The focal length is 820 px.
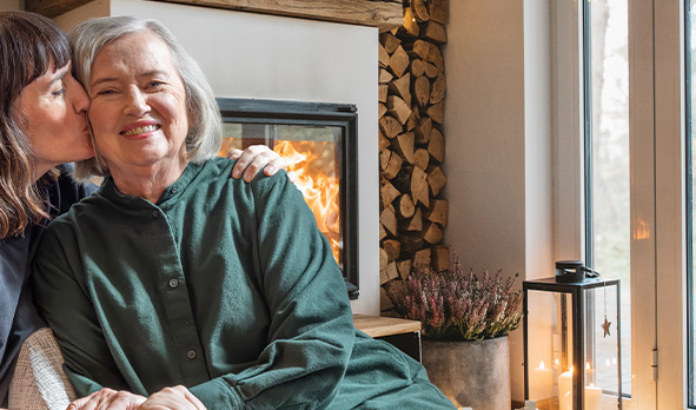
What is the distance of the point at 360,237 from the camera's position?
353 centimetres

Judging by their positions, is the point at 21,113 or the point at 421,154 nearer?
the point at 21,113

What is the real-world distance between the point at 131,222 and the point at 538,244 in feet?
8.64

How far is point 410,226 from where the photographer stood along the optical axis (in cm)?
408

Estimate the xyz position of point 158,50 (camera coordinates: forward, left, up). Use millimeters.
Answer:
(1638, 383, 313)

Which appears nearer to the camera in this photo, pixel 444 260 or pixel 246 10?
pixel 246 10

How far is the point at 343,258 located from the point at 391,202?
65 centimetres

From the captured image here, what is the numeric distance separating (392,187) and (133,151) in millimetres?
2520

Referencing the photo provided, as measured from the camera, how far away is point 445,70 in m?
4.23

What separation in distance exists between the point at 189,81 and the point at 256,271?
0.43 metres

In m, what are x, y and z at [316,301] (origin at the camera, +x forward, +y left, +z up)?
(1.52, 0.06, -0.18)

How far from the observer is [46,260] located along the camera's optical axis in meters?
1.56

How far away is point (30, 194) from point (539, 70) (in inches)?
113

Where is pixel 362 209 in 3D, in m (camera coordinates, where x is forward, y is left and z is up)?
(3.53, -0.06, -0.02)

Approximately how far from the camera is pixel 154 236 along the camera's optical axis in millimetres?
1555

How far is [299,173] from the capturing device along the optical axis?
11.0 ft

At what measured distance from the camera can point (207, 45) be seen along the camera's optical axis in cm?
305

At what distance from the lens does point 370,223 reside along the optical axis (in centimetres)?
356

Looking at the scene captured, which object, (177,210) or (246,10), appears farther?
(246,10)

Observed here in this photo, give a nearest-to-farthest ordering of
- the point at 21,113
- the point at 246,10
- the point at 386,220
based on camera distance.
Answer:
the point at 21,113 < the point at 246,10 < the point at 386,220

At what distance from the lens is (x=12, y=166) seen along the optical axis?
1.43m

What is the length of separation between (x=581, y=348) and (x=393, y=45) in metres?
1.70

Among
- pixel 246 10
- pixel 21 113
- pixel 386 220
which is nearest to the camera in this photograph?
pixel 21 113
